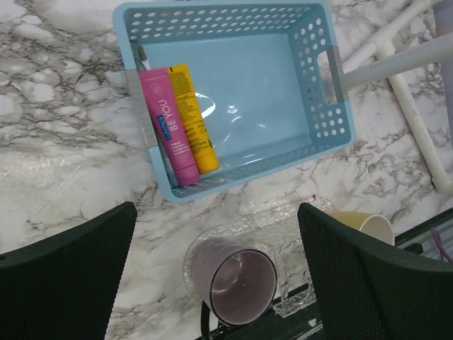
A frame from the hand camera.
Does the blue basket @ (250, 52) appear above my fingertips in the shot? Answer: yes
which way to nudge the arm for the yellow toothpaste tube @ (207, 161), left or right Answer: left
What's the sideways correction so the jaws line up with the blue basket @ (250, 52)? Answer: 41 mm to the right
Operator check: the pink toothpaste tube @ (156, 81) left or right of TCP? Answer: left
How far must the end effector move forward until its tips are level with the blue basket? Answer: around 336 mm
